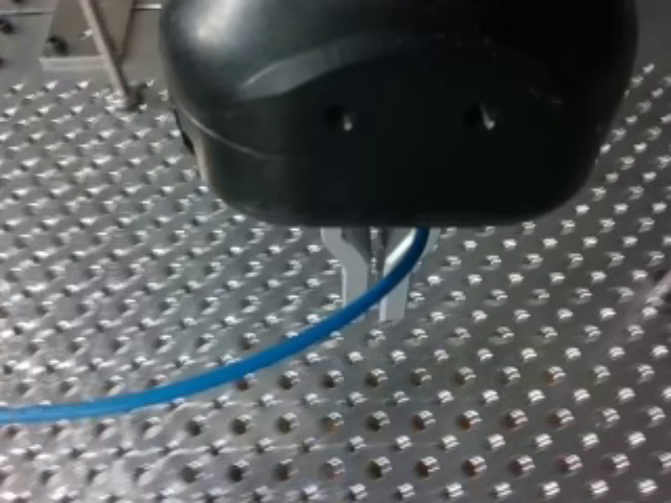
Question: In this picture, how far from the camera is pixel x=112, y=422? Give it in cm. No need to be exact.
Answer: ~28 cm

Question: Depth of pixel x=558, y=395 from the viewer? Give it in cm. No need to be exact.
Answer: ~29 cm

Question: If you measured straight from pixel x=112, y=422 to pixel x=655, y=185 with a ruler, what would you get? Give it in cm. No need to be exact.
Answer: ~30 cm

